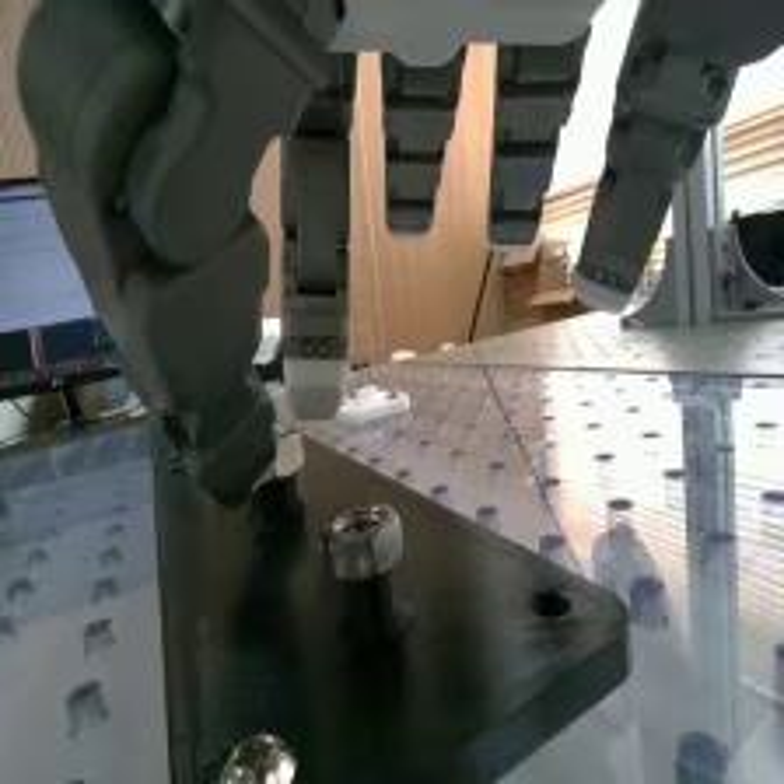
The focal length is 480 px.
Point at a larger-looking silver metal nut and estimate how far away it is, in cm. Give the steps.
Location: (365, 544)
Edges: (332, 550), (400, 536)
Size in pixels = √((400 - 332)² + (550 - 536)²) = 69 px
Real size ≈ 1.2 cm
Depth = focal length × real size / size in pixels = 480 × 1.2 / 69 = 8.3 cm
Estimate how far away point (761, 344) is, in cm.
29.0
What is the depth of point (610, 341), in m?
0.418
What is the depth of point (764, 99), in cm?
210.0
